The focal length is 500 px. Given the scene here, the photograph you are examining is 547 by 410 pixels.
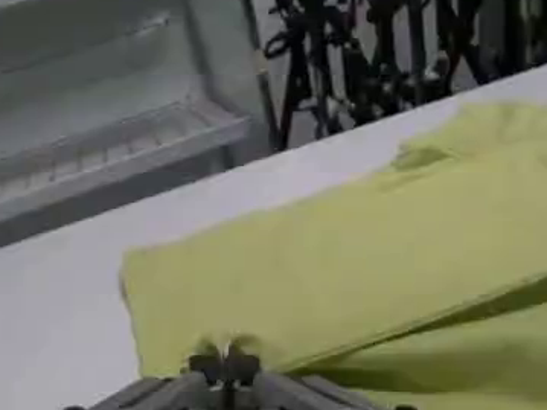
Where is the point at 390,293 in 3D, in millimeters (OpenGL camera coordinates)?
(68, -53, -309)

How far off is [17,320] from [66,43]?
1.04 metres

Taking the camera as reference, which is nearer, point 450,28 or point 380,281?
point 380,281

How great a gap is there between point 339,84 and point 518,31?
49.7 cm

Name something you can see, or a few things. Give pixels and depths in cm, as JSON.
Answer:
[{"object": "T-shirt", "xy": [436, 275], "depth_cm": 31.8}]

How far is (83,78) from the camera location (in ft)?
4.12

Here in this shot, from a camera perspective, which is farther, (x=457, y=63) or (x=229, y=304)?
(x=457, y=63)

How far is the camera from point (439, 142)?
0.51 meters

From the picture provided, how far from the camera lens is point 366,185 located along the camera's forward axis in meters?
0.47

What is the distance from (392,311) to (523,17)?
126.8 cm

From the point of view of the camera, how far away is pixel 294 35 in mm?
1259

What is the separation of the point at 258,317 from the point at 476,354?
0.396 ft

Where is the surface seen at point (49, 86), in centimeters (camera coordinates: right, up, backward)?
(-57.1, 30.5, -123.0)

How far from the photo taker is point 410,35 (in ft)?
4.25

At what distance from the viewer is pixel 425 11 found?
1.37 meters

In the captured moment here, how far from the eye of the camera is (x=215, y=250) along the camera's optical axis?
40.1 cm

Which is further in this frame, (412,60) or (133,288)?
(412,60)

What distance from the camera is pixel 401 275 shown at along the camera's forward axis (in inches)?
12.80
